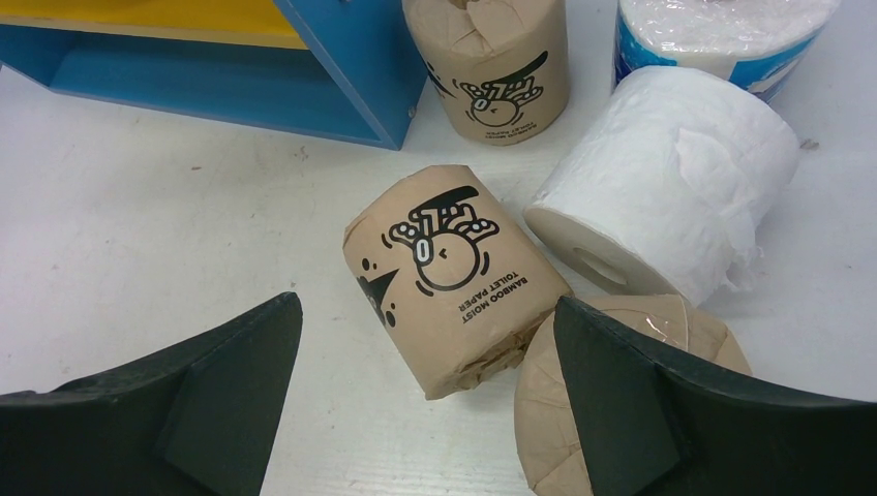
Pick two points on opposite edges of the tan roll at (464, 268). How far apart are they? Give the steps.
Real span ≈ 9.9 cm
Opposite edges: (380, 319), (525, 233)
Span in the image = √((525 - 380)² + (319 - 233)²) = 169 px
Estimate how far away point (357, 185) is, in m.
0.397
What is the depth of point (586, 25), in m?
0.376
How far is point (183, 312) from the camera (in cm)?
41.2
